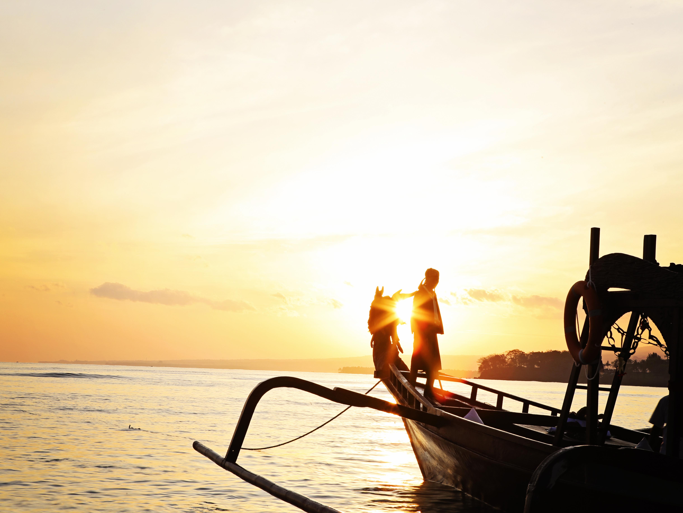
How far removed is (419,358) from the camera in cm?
1221

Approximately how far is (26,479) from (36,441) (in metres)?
7.69

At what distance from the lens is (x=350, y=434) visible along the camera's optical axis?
3019 cm

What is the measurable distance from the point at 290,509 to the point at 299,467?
5452 mm

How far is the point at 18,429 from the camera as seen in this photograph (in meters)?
24.0

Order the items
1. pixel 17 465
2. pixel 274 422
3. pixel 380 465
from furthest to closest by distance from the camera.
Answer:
pixel 274 422 > pixel 380 465 > pixel 17 465

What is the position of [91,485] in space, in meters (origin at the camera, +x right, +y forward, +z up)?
(-5.93, 13.86, -5.44)

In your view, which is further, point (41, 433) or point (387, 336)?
point (41, 433)

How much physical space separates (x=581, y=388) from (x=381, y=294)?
4542 mm

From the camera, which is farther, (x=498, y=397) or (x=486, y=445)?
(x=498, y=397)

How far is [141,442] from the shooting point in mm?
22338

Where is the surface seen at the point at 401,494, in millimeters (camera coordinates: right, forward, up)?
(1448, 14183, -5746)

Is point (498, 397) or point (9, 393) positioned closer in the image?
point (498, 397)

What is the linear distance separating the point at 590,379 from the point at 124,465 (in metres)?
14.2

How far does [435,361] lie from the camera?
11.7 m

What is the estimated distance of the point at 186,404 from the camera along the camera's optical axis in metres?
47.3

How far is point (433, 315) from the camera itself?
37.9 ft

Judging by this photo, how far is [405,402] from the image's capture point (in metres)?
12.2

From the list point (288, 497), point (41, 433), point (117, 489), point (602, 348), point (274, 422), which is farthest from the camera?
point (274, 422)

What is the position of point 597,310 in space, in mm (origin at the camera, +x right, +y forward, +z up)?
(3143, 7219, -664)

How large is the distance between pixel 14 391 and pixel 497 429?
57.6 metres

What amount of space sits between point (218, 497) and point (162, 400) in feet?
137

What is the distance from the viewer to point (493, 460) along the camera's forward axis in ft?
28.4
